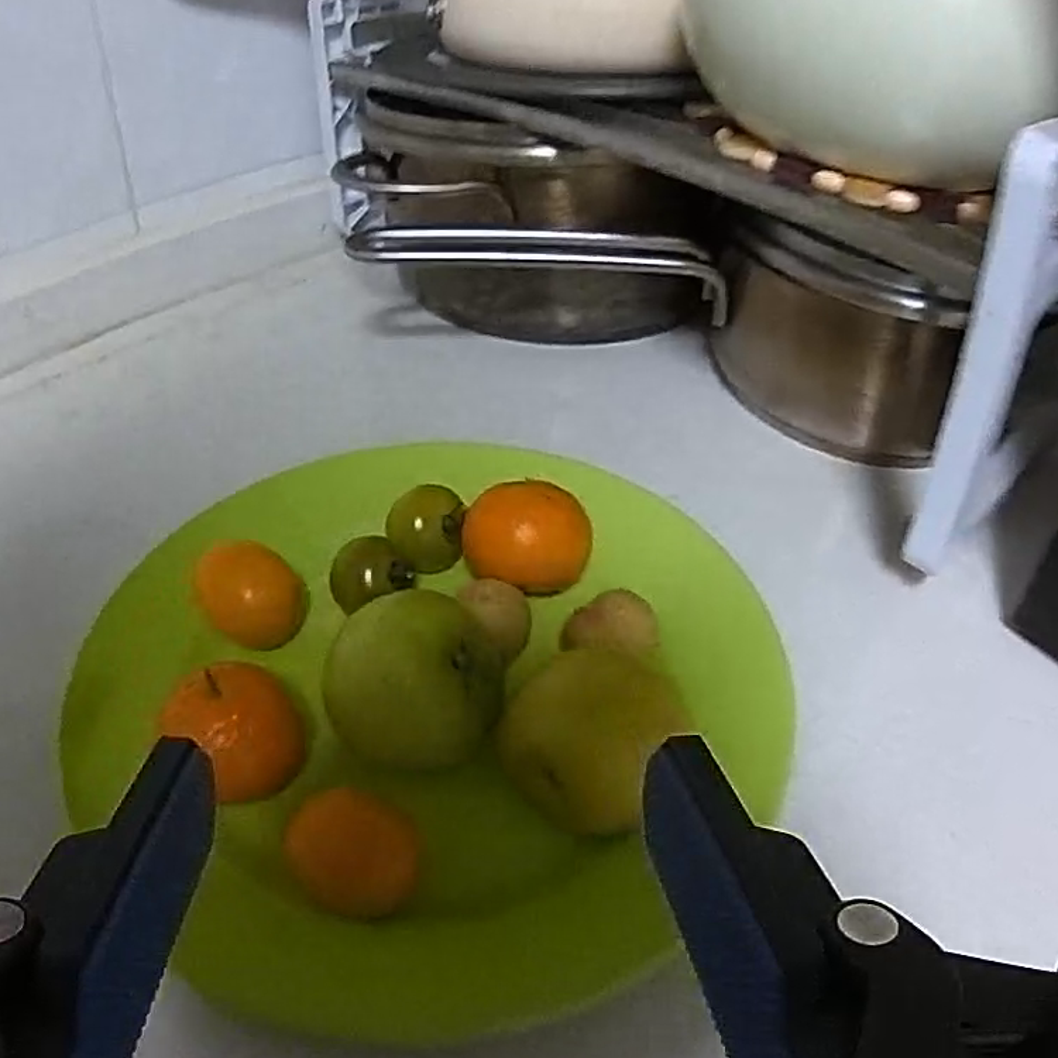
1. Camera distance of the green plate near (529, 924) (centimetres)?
approx. 19.7 centimetres
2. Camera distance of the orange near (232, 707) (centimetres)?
approx. 22.4 centimetres
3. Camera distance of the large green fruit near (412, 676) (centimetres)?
approx. 22.1 centimetres
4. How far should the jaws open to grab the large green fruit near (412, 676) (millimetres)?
approx. 48 millimetres
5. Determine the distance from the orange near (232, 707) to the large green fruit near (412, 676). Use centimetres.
approx. 4.9 centimetres
